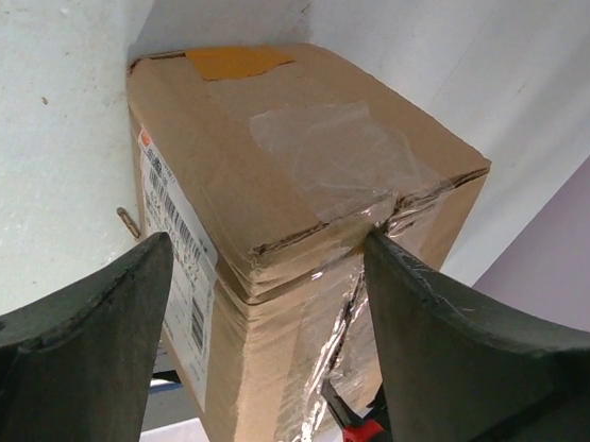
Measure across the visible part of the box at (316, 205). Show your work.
Physical size: about 15.4 cm
Edge pixels: (300, 44), (335, 381)
Size in the image = sqrt((335 - 300)^2 + (381 - 44)^2) = 339 px
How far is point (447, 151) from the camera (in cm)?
16.1
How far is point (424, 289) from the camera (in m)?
0.096
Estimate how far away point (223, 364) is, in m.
0.162
